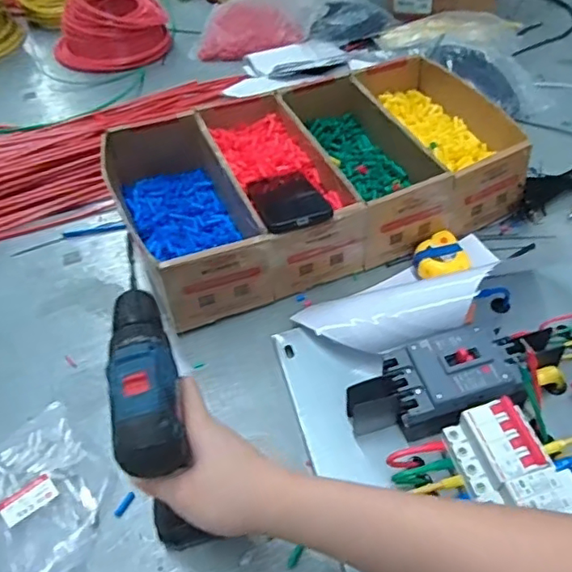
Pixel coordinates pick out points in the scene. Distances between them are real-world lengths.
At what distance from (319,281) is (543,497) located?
378mm

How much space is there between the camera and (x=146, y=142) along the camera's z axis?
829mm

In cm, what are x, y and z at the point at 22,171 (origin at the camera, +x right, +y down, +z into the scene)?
(-41.0, -17.7, 91.8)

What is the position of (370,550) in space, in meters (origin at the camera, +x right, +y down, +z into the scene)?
(0.056, 0.175, 0.364)

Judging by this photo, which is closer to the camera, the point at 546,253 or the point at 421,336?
the point at 421,336

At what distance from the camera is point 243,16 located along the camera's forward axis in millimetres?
1219

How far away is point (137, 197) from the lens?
82.8 cm

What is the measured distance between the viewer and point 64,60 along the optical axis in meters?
1.241

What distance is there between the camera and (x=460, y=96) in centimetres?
88.7

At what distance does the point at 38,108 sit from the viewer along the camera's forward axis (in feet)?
3.649

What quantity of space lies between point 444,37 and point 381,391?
73.7cm

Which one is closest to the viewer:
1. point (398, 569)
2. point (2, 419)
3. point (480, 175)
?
point (398, 569)

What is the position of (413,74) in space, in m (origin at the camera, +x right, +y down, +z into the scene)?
(0.210, -0.348, 0.931)

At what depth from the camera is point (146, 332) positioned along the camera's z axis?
0.436m

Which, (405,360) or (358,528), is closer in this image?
(358,528)

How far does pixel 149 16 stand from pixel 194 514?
1.158 m

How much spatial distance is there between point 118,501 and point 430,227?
1.629ft

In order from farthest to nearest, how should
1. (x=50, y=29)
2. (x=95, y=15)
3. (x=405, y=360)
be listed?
(x=50, y=29)
(x=95, y=15)
(x=405, y=360)

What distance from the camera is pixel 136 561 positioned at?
516mm

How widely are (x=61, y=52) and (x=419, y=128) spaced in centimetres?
83.1

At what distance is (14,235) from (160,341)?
1.748 feet

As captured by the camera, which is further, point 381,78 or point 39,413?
point 381,78

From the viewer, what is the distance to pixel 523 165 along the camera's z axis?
2.470ft
